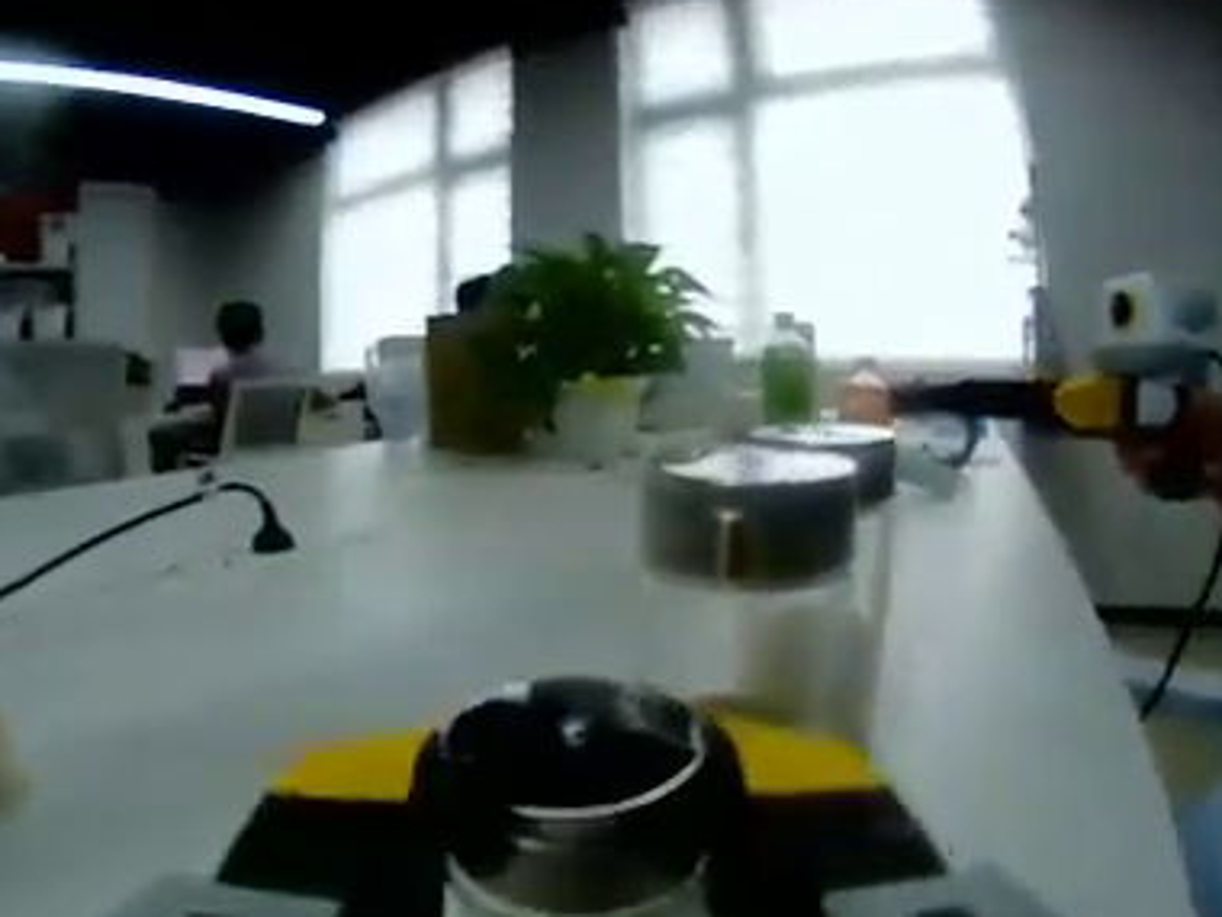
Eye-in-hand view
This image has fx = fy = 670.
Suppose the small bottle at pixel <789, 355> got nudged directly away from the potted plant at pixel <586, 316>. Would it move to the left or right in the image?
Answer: right
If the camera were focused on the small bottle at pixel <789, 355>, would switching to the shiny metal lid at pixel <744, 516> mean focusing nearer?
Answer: yes
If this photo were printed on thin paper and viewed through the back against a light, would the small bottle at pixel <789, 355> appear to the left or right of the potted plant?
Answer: left
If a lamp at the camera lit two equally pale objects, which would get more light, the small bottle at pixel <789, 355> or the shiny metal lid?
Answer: the shiny metal lid
